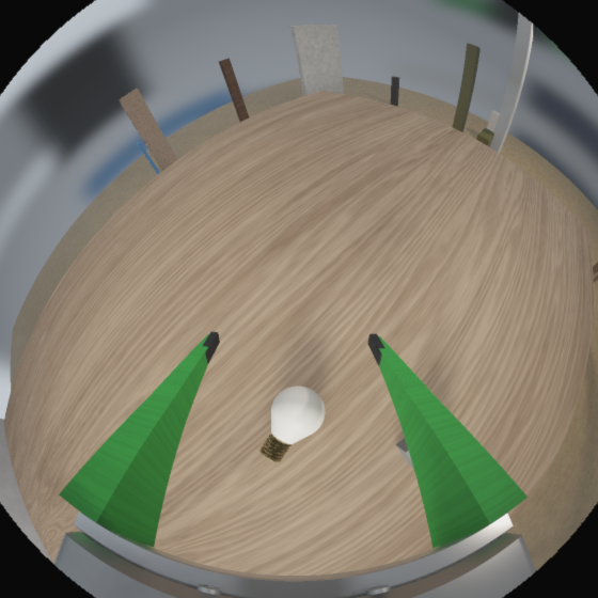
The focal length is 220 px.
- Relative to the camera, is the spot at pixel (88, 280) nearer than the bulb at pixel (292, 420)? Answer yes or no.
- No
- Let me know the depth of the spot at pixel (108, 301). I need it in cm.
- 23.4 cm
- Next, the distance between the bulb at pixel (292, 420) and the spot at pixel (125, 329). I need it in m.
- 0.223 m
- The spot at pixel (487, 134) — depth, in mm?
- 645 mm
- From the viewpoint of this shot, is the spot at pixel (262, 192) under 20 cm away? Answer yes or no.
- No
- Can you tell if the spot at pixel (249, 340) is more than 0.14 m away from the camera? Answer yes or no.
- Yes
